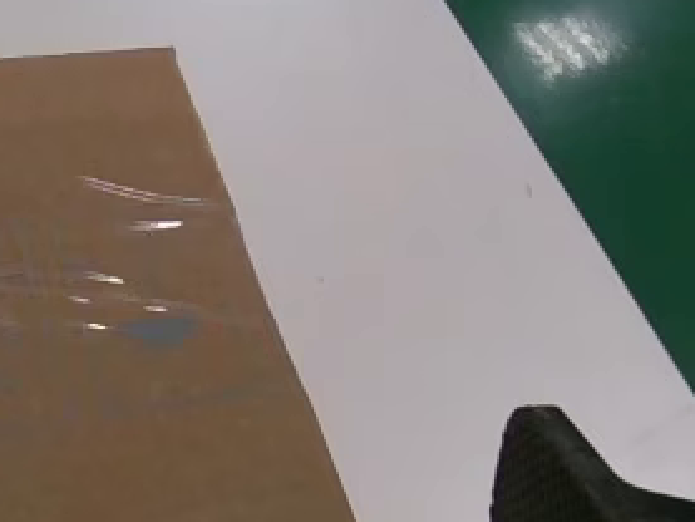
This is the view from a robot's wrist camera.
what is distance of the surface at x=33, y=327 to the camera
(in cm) I'd estimate 15.4 cm.
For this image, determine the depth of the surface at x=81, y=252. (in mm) 164 mm or so.
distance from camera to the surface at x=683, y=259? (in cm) Approximately 146.9 cm.
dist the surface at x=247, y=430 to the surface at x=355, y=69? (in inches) I'd say 13.4 in.
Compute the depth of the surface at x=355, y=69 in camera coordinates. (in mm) Depth: 480 mm.
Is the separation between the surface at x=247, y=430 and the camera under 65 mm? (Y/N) N
